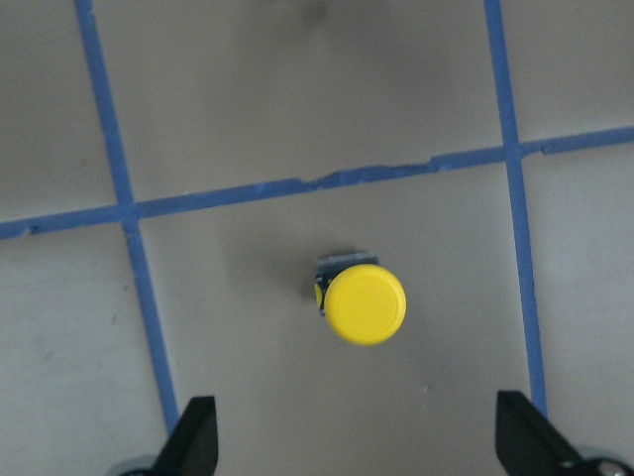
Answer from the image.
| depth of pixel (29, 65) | 0.262m |
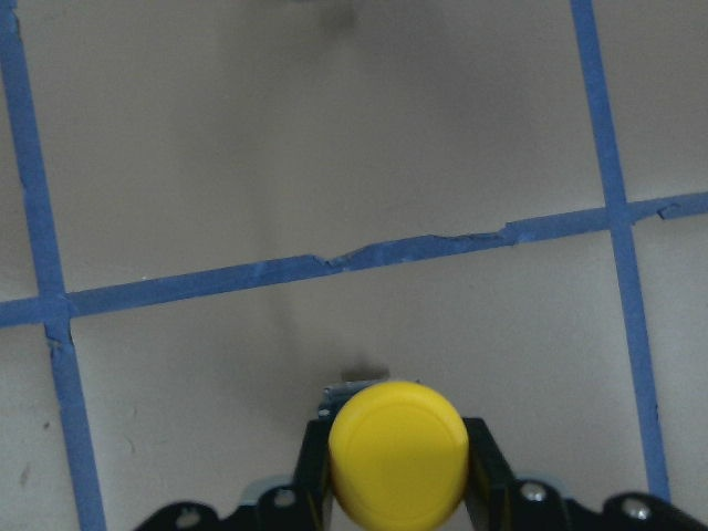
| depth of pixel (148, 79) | 0.205m |
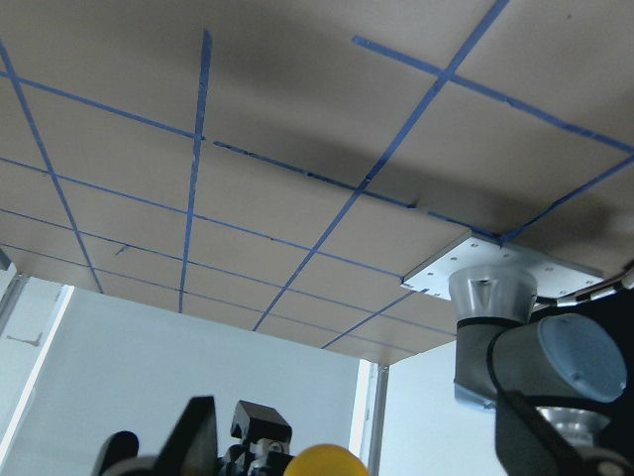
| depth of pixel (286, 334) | 1.463m |
